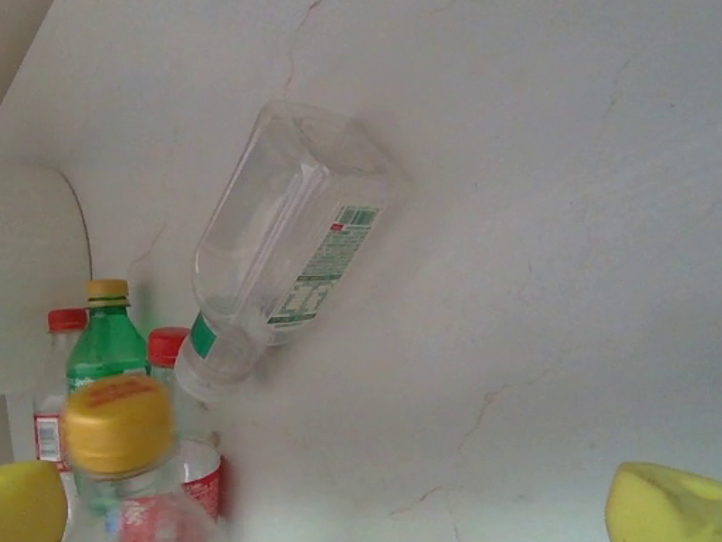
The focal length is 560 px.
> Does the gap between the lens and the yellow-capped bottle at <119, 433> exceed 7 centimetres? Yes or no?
yes
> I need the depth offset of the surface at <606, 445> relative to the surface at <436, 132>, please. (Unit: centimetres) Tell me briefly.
Just about -4.5 centimetres.
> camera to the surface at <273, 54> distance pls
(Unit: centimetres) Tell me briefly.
Maybe 31.0 centimetres.
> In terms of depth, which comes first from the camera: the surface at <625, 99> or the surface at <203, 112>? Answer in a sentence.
That would be the surface at <625, 99>.
